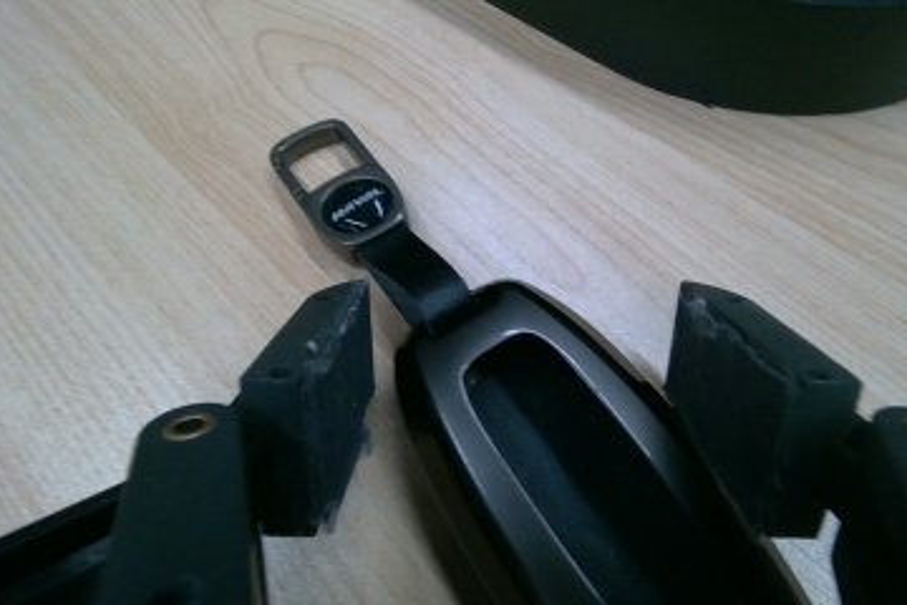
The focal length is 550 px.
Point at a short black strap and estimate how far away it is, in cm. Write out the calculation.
Position in the image: (429, 293)
Opposite edges: (389, 295), (438, 255)
Apparent size = sqrt((438 - 389)**2 + (295 - 255)**2) = 63 px
Physical size ~ 1.1 cm
Depth = focal length * physical size / apparent size = 550 * 1.1 / 63 = 9.6 cm
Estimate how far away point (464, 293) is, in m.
0.091
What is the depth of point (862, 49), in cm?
12.4
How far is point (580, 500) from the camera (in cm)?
7.6
